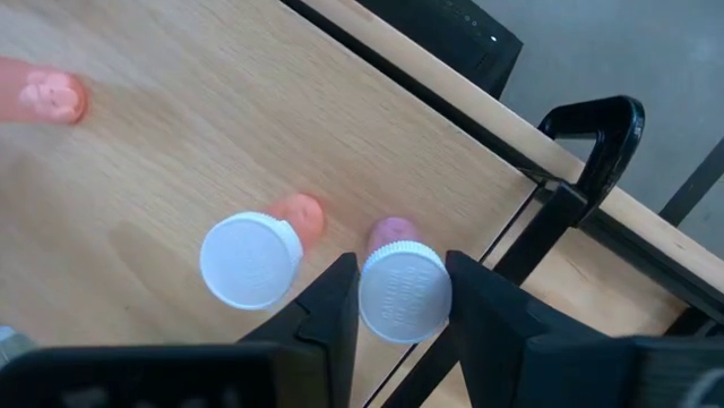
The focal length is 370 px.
The shelf board seen at (170, 147) lies at a distance from the orange-pink capped bottle seen at (251, 258) of about nine centimetres.
Seen from the camera, the shelf board seen at (170, 147) lies at a depth of sixteen centimetres.
The camera is separated from the orange-pink capped bottle seen at (251, 258) by ten centimetres.
For the surface at (256, 90) versus the surface at (625, 42), closer to the camera is the surface at (256, 90).
The surface at (684, 317) is at a depth of thirty-one centimetres.
